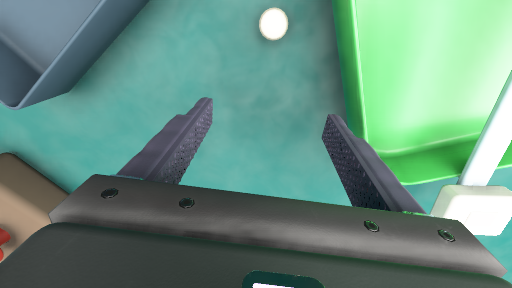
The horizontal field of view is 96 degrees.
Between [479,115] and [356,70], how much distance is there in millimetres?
165

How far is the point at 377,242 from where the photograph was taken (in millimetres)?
68

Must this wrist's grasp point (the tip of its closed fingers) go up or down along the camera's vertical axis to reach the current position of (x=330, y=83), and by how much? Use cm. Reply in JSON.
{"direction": "up", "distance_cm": 3.8}

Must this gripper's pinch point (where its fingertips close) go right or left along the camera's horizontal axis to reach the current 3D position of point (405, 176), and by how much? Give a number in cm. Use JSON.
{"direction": "right", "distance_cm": 13.4}

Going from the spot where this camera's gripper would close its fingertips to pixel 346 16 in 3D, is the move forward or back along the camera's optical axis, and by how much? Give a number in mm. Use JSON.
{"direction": "back", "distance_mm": 39}

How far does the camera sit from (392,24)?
202 mm

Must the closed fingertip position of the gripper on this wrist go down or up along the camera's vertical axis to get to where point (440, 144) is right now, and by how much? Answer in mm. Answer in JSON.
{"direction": "down", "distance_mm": 23}

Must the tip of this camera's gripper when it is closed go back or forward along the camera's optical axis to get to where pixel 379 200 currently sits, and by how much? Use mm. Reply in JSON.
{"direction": "back", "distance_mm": 99}

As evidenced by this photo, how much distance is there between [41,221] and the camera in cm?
27.7

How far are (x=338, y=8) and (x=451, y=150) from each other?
18.7cm

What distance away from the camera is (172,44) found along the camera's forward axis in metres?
0.22

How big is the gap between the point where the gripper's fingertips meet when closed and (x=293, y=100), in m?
0.05

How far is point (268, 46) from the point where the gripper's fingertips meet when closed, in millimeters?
71

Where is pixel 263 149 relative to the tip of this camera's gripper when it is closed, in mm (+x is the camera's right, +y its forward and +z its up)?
(-3, 65, -29)

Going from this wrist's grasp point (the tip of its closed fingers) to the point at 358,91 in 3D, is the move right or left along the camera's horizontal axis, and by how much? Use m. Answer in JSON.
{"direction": "right", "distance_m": 0.069}

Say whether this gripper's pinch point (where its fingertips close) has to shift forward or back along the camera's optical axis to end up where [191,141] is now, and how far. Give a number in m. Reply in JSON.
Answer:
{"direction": "back", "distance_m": 0.061}

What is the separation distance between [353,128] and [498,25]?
0.474ft

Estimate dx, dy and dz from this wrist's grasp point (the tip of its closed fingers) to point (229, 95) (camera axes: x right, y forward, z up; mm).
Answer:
(-39, 37, 29)

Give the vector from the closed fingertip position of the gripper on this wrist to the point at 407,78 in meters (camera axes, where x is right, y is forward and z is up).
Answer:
(0.134, 0.015, 0.040)

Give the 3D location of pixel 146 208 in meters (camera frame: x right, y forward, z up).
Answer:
(-0.032, 0.068, -0.019)
